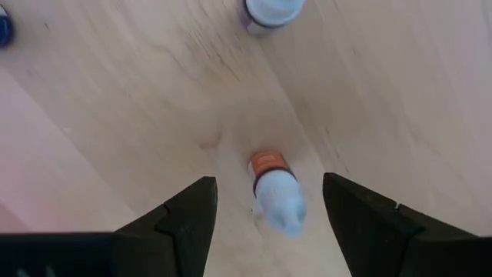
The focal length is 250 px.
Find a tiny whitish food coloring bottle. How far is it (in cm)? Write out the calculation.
Pixel: (277, 189)
Edges: (258, 204), (297, 181)
Apparent size = √((297 - 258)² + (204 - 181)²) = 45 px
Real size ≈ 1.7 cm
Distance from the camera = focal length · real size / apparent size = 250 · 1.7 / 45 = 9.4 cm
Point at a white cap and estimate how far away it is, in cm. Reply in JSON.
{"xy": [274, 12], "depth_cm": 7.2}
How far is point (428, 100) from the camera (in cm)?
12.5
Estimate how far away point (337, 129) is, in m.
0.125
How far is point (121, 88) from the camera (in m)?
0.108
